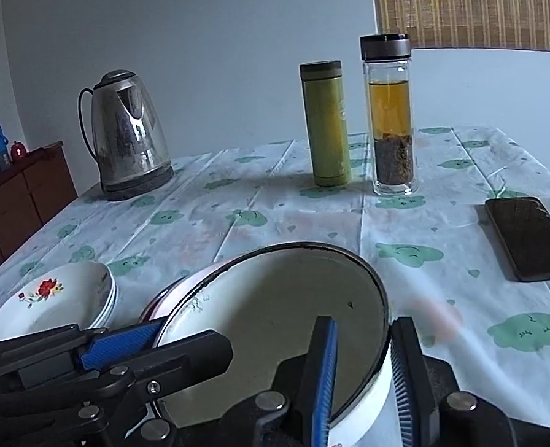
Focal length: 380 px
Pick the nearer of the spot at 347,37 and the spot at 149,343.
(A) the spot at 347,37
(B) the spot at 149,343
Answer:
(B)
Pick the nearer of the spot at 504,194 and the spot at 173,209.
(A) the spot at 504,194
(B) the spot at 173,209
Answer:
(A)
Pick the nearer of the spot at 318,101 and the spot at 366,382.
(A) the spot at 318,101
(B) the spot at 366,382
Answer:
(B)
